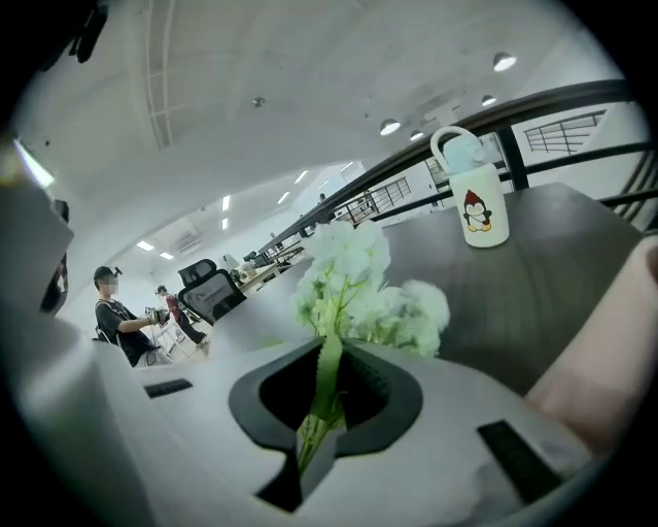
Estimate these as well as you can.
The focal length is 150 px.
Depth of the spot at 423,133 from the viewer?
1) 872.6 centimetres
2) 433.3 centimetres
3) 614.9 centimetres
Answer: 2)
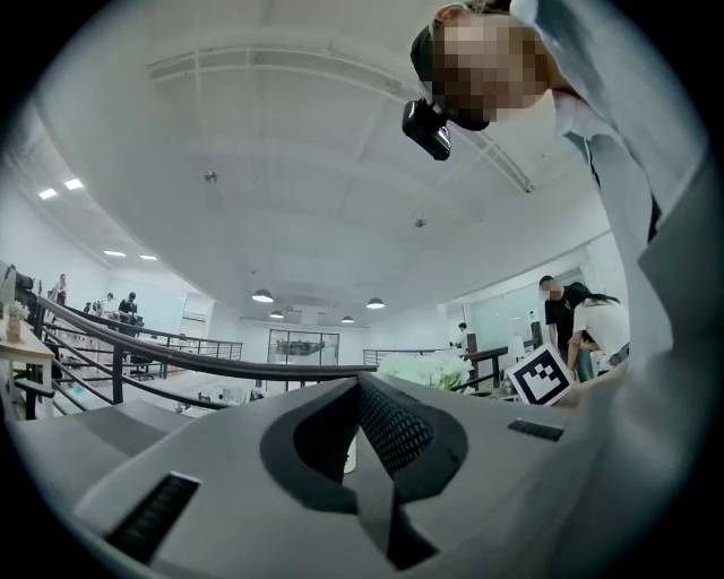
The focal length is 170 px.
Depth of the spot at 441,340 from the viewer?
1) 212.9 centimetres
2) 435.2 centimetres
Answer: 2)
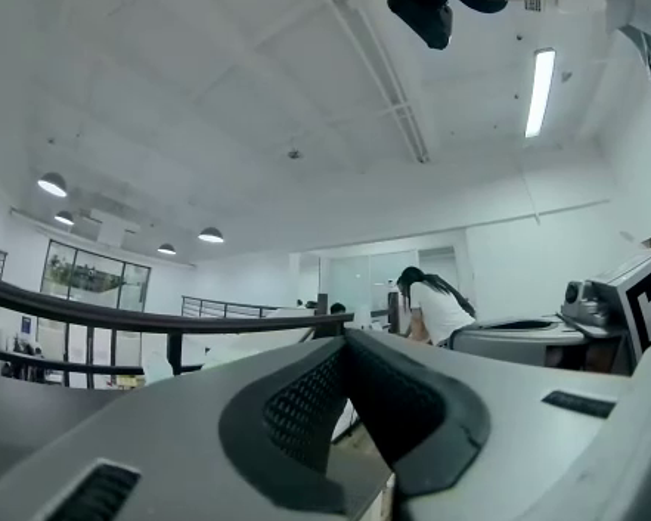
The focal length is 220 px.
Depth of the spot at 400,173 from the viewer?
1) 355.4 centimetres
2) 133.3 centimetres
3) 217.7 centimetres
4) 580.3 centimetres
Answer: 1)
